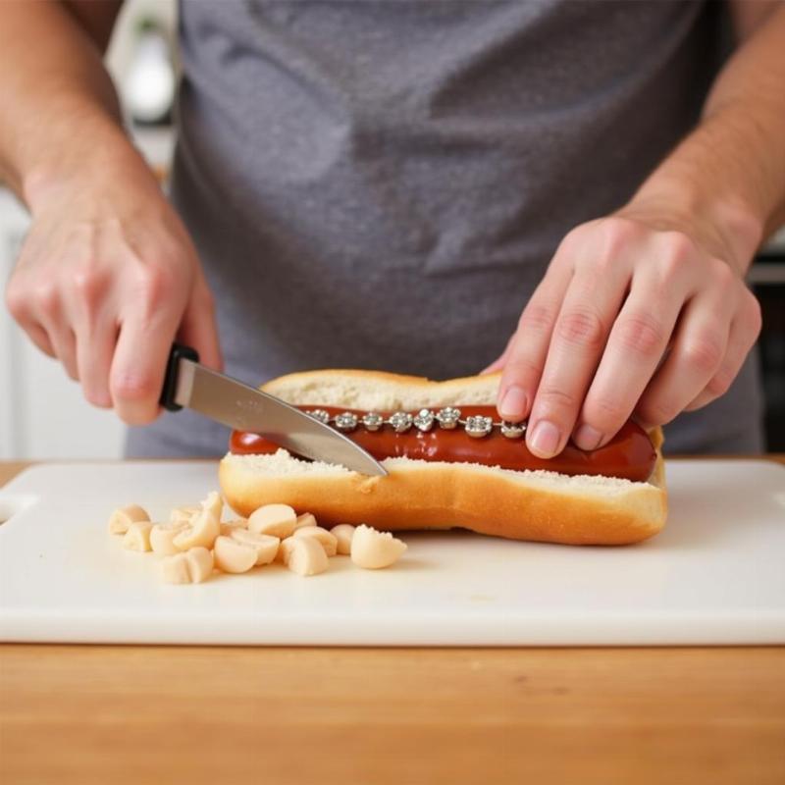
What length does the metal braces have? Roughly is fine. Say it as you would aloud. nine centimetres
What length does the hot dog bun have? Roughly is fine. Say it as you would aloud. seventeen centimetres
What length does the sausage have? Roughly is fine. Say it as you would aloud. seventeen centimetres
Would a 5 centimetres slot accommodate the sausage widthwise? yep
